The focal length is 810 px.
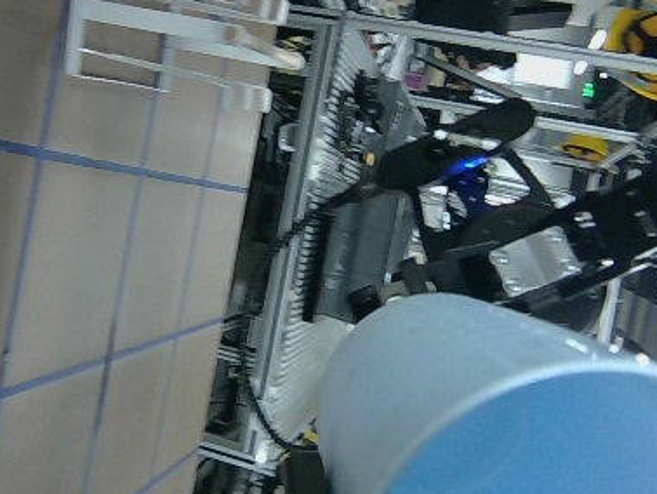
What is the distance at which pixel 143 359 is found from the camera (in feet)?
3.741

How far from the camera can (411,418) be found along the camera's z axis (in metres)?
0.143

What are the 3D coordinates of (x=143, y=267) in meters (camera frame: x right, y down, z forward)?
(-0.248, 0.027, 1.069)

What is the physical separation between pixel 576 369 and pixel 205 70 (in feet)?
3.452

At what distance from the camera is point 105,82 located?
2.793 feet

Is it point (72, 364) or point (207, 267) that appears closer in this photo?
point (72, 364)

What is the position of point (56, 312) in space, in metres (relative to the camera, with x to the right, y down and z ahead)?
(-0.294, 0.071, 0.857)

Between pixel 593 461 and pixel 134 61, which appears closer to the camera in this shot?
pixel 593 461

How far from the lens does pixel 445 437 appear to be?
22.3 cm

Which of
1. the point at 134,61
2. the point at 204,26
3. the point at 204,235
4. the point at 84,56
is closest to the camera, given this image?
the point at 204,26

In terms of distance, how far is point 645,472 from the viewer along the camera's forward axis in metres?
0.191

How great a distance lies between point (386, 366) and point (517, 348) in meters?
0.029

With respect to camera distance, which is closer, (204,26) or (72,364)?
(204,26)

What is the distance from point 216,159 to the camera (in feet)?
4.130

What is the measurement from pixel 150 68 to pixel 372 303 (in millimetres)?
656

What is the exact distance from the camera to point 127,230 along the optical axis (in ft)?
3.262

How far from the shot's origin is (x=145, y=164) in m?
1.004

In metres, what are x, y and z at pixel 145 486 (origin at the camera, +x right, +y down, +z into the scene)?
(-0.288, 0.375, 1.262)

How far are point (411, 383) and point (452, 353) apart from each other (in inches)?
0.42

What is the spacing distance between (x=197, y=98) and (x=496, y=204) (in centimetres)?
79.4

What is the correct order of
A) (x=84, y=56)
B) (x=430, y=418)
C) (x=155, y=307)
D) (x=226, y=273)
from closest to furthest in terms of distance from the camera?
(x=430, y=418)
(x=84, y=56)
(x=155, y=307)
(x=226, y=273)

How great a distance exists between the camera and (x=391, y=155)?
485 mm

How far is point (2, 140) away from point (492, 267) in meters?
0.502
